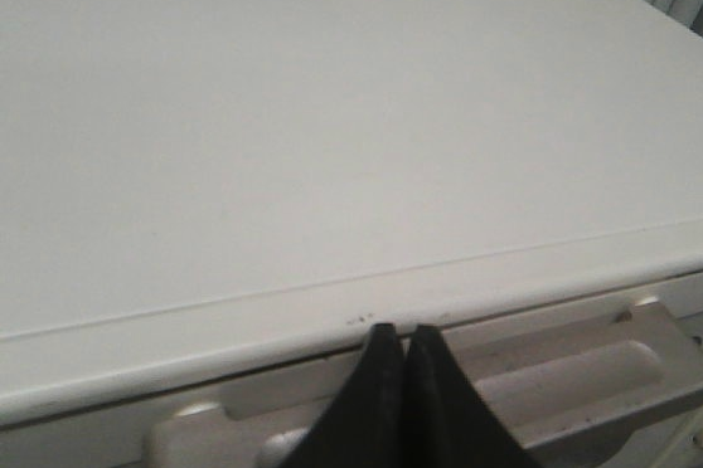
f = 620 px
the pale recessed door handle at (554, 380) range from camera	0.135m.
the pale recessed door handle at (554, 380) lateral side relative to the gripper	Right.
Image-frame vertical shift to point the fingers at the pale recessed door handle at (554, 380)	Down.
